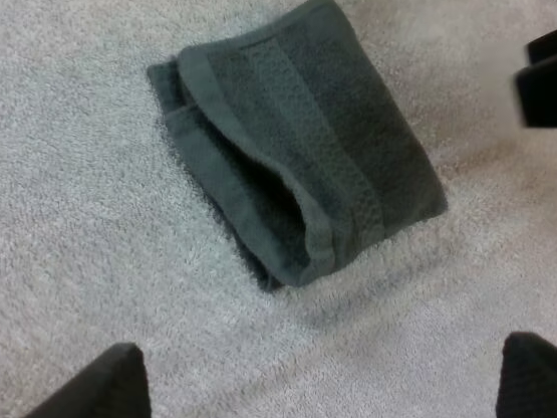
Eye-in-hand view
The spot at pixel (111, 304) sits 296 millimeters from the camera.
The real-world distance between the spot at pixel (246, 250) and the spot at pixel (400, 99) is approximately 173 millimeters.
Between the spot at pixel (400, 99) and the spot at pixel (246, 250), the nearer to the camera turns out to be the spot at pixel (246, 250).
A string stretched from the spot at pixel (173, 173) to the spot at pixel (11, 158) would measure 78 millimeters.
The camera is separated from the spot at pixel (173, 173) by 334 millimeters.
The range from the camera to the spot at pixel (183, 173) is 337 millimeters.
